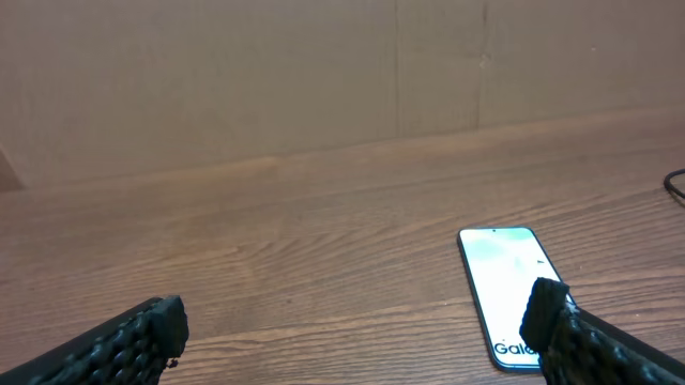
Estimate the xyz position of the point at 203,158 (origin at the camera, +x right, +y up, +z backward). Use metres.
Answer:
(-0.249, 0.062, -0.621)

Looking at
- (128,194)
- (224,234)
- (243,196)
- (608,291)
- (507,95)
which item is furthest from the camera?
(507,95)

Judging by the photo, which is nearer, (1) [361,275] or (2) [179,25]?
(1) [361,275]

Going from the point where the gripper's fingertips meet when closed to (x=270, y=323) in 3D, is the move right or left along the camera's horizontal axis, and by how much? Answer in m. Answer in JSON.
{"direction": "left", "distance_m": 0.063}

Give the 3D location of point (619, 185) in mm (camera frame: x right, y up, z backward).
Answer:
(346, 10, -431)

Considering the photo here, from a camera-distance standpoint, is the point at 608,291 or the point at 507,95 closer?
the point at 608,291

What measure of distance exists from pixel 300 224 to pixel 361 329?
0.175m

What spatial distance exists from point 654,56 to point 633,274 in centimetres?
52.1

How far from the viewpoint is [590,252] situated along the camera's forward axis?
1.107 feet

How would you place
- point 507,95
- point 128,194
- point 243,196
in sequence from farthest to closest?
point 507,95 > point 128,194 > point 243,196

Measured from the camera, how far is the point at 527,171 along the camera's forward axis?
48.3cm

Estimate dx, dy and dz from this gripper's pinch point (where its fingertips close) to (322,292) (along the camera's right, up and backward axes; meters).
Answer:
(-0.019, -0.061, -0.236)

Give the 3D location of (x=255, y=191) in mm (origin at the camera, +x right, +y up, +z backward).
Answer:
(-130, 2, -516)

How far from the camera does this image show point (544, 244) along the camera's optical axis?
35.5 cm

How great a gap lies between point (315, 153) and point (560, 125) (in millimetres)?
435

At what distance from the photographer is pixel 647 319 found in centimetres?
27.0

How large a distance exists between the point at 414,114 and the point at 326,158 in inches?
6.98

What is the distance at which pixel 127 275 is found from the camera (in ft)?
1.254

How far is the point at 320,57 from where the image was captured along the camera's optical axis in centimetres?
56.0

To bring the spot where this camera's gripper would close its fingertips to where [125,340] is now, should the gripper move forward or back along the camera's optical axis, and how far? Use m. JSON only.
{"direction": "back", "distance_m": 0.029}

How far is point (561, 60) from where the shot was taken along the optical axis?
59.6 centimetres

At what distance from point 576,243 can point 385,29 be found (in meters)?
0.406

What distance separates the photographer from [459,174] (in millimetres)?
494

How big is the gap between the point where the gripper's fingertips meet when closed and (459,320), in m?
0.228

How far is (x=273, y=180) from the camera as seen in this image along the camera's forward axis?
54.1 cm

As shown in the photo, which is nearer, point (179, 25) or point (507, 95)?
point (179, 25)

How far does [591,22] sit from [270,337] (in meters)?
0.684
